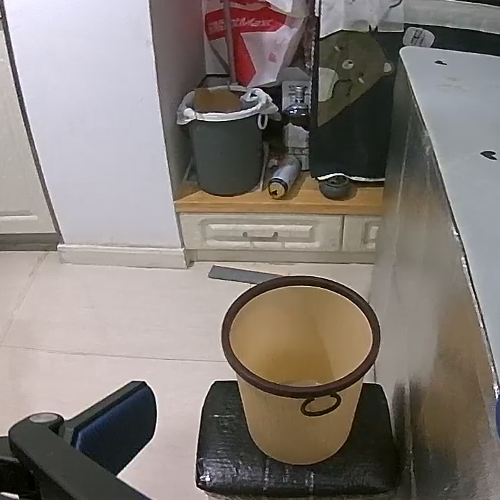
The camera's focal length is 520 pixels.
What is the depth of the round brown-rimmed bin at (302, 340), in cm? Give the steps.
Physical size ≈ 31.4 cm
Edges: (261, 449), (320, 277)
Size in the image = √((320 - 261)² + (449 - 277)²) = 182 px
Distance from the camera = focal length × physical size / size in the image = 520 × 31.4 / 182 = 89.7 cm
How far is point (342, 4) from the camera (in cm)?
115.9
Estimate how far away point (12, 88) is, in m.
1.183
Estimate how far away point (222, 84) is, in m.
1.547
